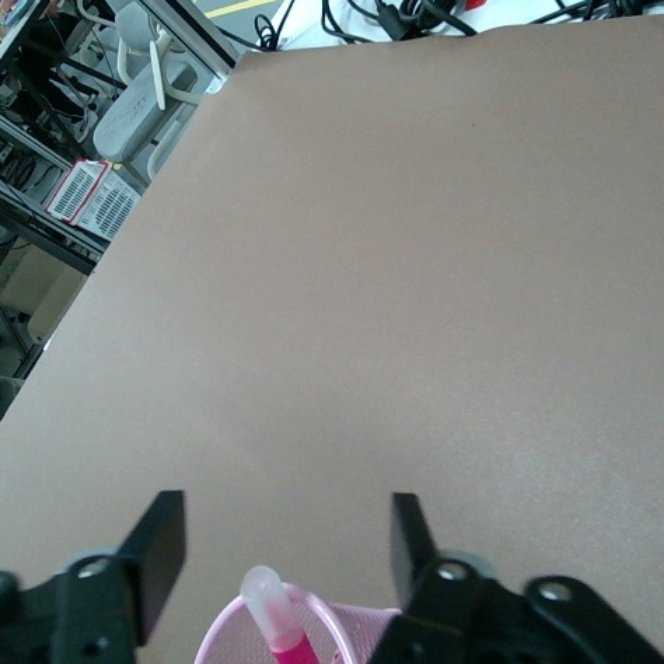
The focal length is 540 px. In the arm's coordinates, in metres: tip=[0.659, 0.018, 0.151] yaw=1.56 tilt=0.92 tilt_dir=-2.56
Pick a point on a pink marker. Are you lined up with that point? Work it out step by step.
Pink marker: pixel (275, 619)
Where the gripper would land if lowered vertically: (487, 605)
Error right in the picture: about -0.028 m
Error up in the picture: about -0.016 m
Picture right, in the arm's axes = (cos(yaw), sin(yaw)) = (cos(1.56), sin(1.56)) = (0.011, 1.000)
Picture up, in the arm's axes = (-sin(yaw), cos(yaw)) = (-1.000, 0.011)
Move = error right * picture right + error up * picture up = -0.028 * (0.011, 1.000) + (-0.016) * (-1.000, 0.011) = (0.016, -0.028) m
Target = tip + move = (0.659, 0.018) + (0.016, -0.028) = (0.675, -0.010) m
Length of the move = sqrt(0.016^2 + (-0.028)^2) = 0.032 m
Lined up (within 0.02 m)? 0.032 >= 0.02, so no
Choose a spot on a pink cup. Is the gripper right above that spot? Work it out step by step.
Pink cup: pixel (360, 625)
Where the gripper would land if lowered vertically: (487, 605)
Error right in the picture: about -0.024 m
Error up in the picture: about -0.014 m
Picture right, in the arm's axes = (cos(yaw), sin(yaw)) = (cos(1.56), sin(1.56)) = (0.011, 1.000)
Picture up, in the arm's axes = (-sin(yaw), cos(yaw)) = (-1.000, 0.011)
Move = error right * picture right + error up * picture up = -0.024 * (0.011, 1.000) + (-0.014) * (-1.000, 0.011) = (0.014, -0.024) m
Target = tip + move = (0.659, 0.018) + (0.014, -0.024) = (0.673, -0.006) m
Length of the move = sqrt(0.014^2 + (-0.024)^2) = 0.028 m
Lined up (within 0.02 m)? 0.028 >= 0.02, so no
